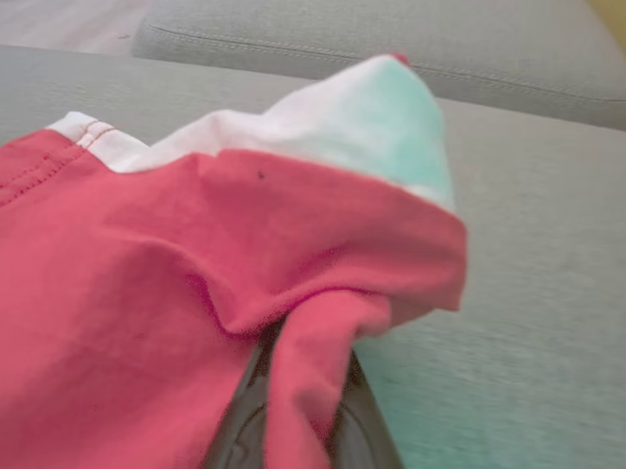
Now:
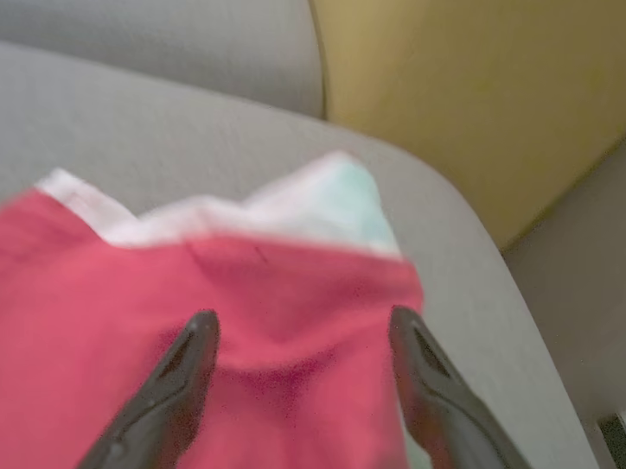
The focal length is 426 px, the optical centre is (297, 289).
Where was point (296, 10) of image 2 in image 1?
[604, 36]
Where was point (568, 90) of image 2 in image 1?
out of view
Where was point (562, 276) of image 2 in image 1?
out of view
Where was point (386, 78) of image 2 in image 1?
out of view
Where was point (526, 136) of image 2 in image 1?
out of view
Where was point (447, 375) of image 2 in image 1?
on the gripper
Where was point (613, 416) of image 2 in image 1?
out of view
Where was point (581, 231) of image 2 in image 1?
out of view
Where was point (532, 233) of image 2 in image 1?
out of view
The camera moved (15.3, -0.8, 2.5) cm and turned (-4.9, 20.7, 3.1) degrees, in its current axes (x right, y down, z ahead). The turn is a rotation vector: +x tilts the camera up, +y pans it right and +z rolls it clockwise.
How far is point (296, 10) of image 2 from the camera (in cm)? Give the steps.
Same point in image 1: (604, 36)
Lens distortion: too large to triangulate
Depth by eye ≈ 51.7 cm
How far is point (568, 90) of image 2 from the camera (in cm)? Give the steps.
Same point in image 1: out of view, so can't triangulate
Depth by eye ≈ 40.6 cm
